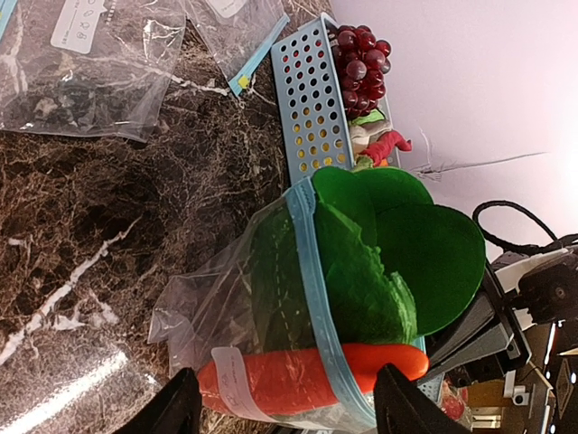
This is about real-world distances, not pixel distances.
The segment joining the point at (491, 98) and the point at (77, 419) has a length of 810 millimetres.
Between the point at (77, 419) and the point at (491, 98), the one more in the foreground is the point at (77, 419).
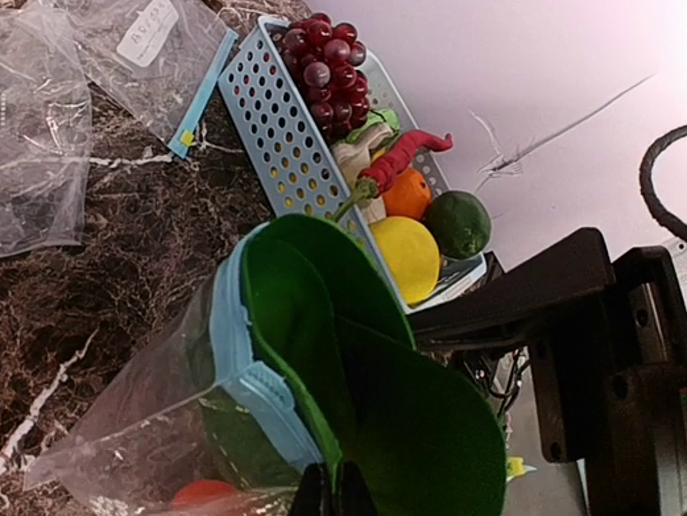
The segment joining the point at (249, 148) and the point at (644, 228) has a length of 639 millimetres.
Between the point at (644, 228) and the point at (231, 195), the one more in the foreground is the point at (231, 195).
